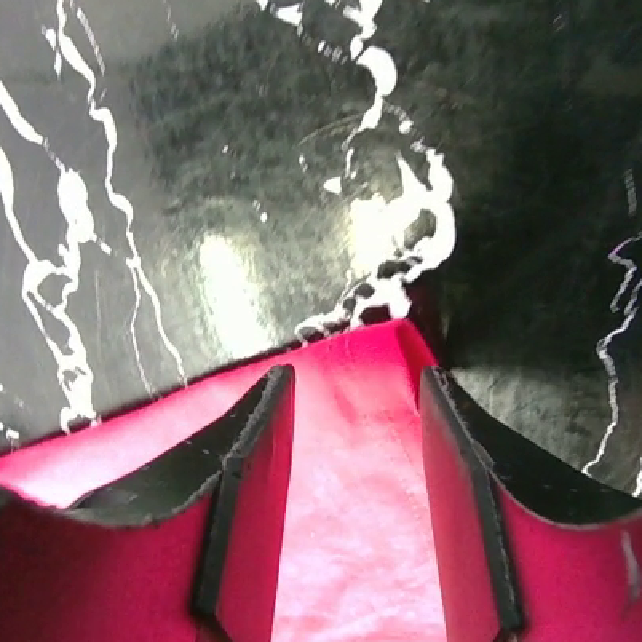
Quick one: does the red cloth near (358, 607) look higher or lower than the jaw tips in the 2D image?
lower
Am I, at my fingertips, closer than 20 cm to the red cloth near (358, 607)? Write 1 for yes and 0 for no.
1
